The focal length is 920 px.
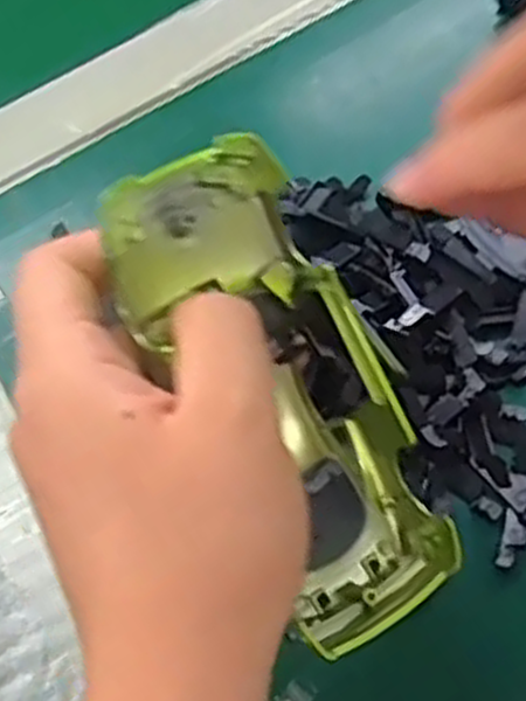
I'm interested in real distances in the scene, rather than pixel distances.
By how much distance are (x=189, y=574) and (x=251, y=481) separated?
0.02 m

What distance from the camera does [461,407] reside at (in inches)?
12.32

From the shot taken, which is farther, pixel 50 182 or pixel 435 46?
pixel 435 46

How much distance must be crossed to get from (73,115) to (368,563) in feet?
0.79

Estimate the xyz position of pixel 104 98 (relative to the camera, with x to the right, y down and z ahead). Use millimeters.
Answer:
(-69, -109, 402)

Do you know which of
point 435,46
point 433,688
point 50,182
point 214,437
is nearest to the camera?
point 214,437

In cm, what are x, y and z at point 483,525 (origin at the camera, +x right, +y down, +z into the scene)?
(7.2, 5.7, 30.3)

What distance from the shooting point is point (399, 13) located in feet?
1.41

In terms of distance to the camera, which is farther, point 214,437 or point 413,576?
point 413,576

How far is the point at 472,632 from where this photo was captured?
29.0 centimetres

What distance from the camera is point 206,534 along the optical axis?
19.0 centimetres

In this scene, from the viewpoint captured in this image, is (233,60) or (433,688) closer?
(433,688)

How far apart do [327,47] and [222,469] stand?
0.919 feet

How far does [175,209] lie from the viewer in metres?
0.25

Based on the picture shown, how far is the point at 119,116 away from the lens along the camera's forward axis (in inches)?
15.57

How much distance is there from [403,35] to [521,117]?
25.8cm

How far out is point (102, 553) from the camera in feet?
0.65

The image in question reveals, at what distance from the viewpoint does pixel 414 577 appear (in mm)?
256

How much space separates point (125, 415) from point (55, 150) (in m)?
0.22

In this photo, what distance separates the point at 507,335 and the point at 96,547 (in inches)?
7.33

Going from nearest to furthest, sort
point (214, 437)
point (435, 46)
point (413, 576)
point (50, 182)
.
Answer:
point (214, 437), point (413, 576), point (50, 182), point (435, 46)

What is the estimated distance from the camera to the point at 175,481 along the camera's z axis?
19.0cm

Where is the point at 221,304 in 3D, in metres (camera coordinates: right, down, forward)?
(-0.010, -0.011, 0.222)
